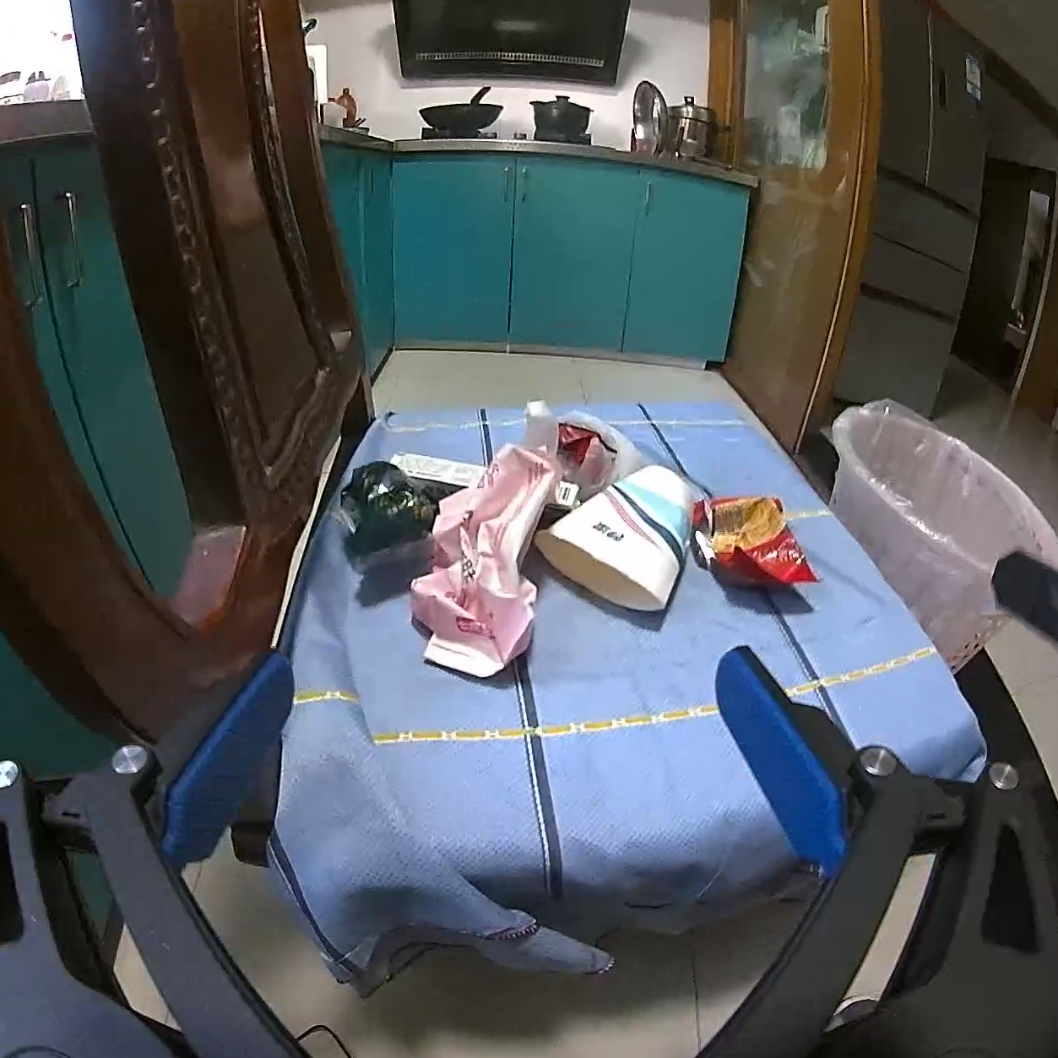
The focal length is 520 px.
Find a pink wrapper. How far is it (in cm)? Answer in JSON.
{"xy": [477, 576], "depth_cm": 25.8}
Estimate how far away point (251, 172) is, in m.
0.23
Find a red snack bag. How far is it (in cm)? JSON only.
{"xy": [756, 542], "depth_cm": 31.4}
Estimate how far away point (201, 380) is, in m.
0.18
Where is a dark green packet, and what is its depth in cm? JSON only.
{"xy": [384, 504], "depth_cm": 30.6}
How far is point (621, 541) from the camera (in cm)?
30.0
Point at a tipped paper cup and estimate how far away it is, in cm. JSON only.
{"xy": [621, 538], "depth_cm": 30.2}
